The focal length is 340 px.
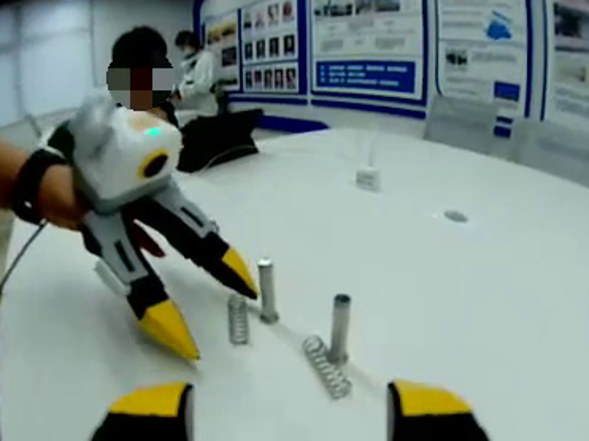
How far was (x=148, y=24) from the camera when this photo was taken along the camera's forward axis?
381.9cm

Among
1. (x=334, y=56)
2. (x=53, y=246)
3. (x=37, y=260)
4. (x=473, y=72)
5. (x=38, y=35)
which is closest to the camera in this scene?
(x=37, y=260)

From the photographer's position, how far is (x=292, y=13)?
9.200ft

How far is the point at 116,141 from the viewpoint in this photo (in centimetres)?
19.2

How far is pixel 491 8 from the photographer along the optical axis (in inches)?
59.29

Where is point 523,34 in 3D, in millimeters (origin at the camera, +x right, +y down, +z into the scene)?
(1365, -1127, 1420)

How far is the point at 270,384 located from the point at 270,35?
11.700 feet

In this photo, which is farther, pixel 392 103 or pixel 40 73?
pixel 40 73

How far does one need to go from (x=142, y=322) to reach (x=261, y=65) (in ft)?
11.961

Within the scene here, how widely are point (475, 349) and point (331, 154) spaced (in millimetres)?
664

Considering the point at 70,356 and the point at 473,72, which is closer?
the point at 70,356

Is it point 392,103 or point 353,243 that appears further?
point 392,103

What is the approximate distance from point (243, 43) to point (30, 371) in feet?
13.084

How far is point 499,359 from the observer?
0.703 feet

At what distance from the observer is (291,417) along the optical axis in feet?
0.609

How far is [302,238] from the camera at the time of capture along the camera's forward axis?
1.357ft

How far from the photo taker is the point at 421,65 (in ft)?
6.779

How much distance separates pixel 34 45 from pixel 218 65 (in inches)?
102.39

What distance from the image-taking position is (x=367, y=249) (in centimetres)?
38.5

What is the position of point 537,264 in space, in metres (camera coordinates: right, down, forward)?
(0.305, 0.052, 0.337)

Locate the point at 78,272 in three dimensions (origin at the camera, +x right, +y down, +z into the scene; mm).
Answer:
(-258, 60, 338)

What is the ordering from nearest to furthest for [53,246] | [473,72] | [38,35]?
[53,246]
[473,72]
[38,35]

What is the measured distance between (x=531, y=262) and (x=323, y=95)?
2.805 meters
